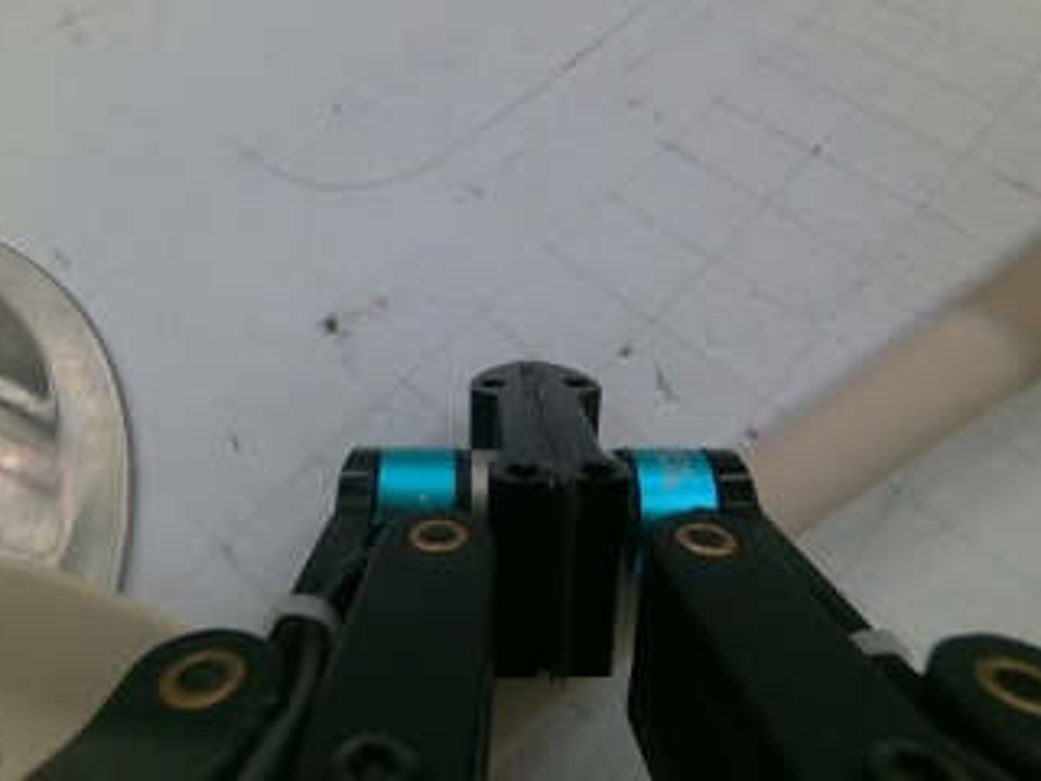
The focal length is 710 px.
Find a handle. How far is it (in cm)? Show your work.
Position in the image: (977, 346)
Edges: (940, 314), (1000, 398)
Size in pixels = sqrt((1000 - 940)^2 + (398 - 314)^2) = 103 px
Actual size: about 1.8 cm
Distance from the camera = focal length * actual size / size in pixels = 710 * 1.8 / 103 = 12.4 cm
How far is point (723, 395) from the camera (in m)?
0.119
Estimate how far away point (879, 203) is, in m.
0.140
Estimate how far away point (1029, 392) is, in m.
0.118
